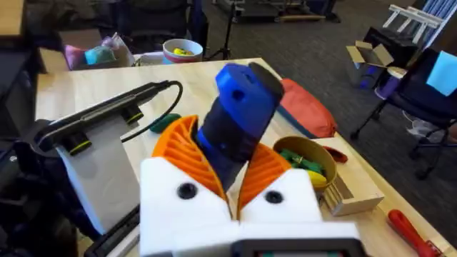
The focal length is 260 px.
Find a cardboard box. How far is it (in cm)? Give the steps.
Location: (370, 60)
Endpoints: (346, 64), (388, 64)
Span in the image = 388 - 346 = 42 px
True span ≈ 50.0 cm
Depth = focal length × true span / span in the image = 260 × 50.0 / 42 = 309.5 cm
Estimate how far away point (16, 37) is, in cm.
107.9
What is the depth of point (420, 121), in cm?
260.6
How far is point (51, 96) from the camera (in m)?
0.697
